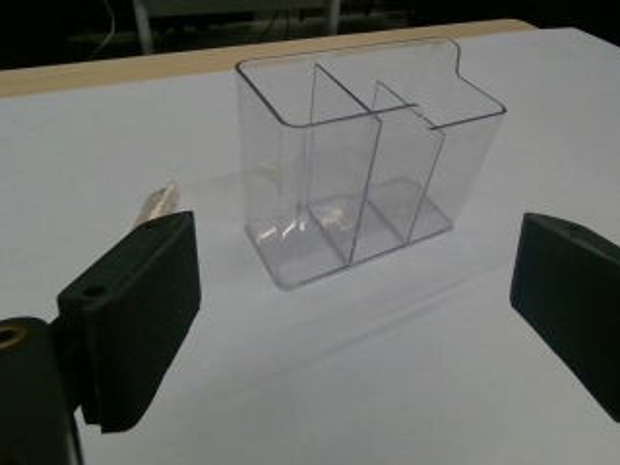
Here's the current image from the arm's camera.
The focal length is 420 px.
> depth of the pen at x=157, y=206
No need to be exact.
0.26 m
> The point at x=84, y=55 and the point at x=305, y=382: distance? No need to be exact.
1.86 m
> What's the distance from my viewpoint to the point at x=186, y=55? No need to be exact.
0.47 m
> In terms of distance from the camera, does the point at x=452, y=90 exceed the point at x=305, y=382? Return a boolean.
true
